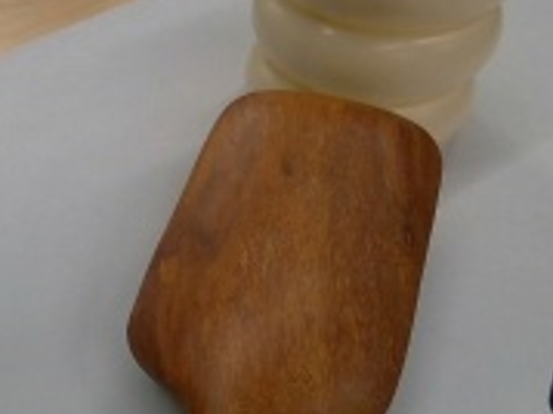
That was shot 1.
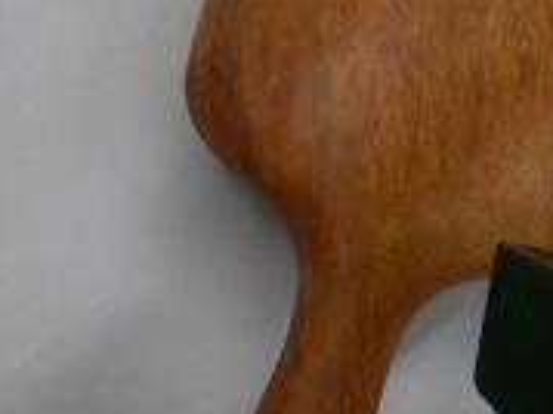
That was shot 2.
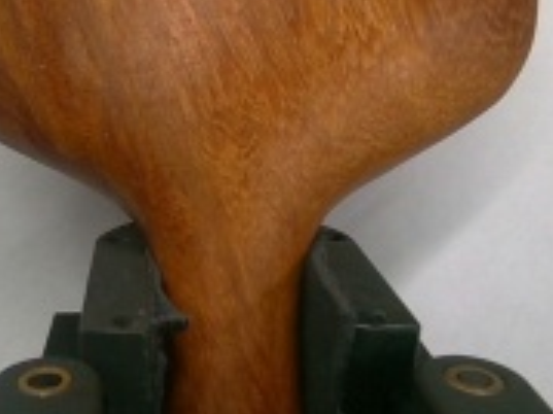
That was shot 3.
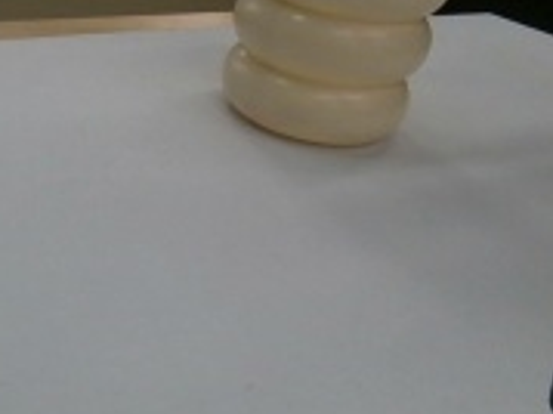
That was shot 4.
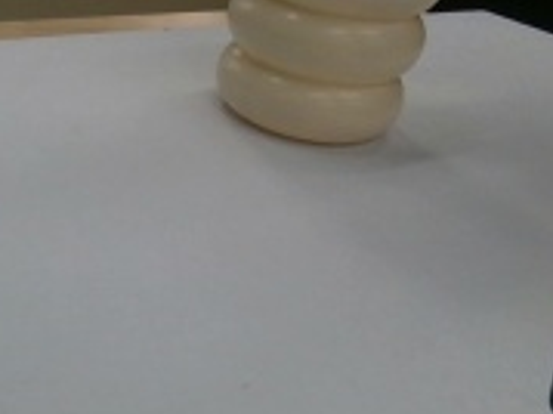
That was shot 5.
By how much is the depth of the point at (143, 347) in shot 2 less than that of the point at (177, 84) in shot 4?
273 mm

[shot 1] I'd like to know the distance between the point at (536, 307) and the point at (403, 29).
116 mm

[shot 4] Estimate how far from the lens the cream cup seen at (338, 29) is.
341 mm

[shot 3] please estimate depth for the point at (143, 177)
79 mm

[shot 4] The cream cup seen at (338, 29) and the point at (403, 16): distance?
31 mm

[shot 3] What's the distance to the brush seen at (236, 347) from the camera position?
78 mm

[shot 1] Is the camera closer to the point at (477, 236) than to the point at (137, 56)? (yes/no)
yes

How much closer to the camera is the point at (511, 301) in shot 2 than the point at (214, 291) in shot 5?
139 mm

